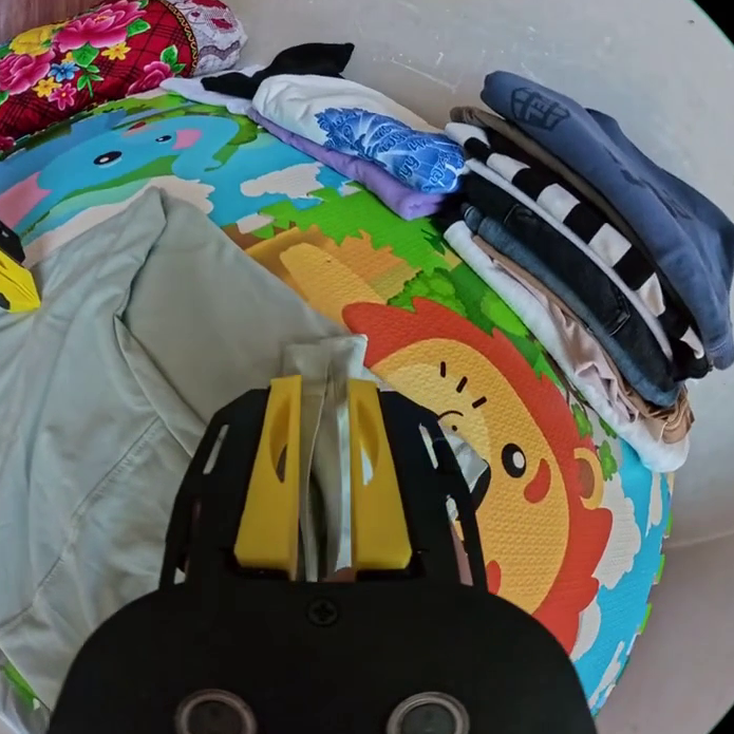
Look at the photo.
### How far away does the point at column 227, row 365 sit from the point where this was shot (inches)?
8.0 in.

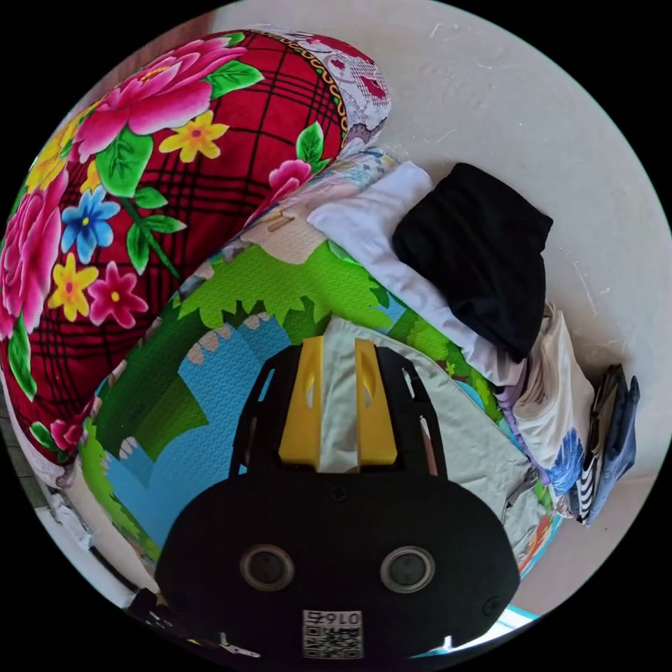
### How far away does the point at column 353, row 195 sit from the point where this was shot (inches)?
14.0 in.

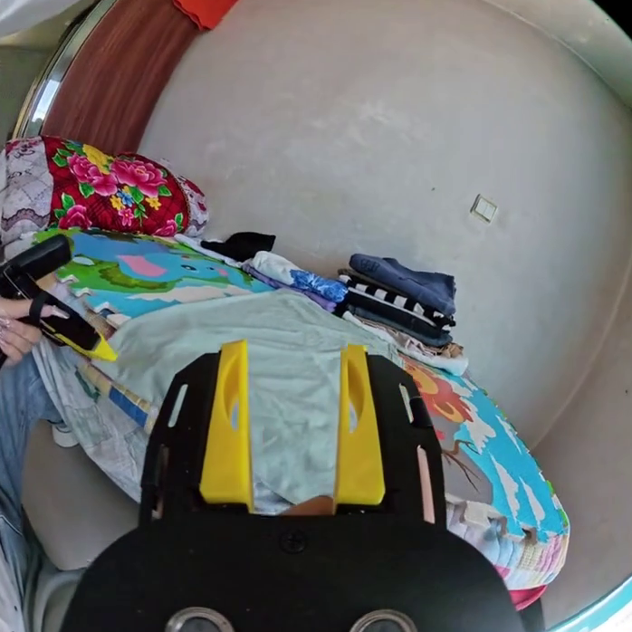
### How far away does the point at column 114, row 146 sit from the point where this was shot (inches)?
50.8 in.

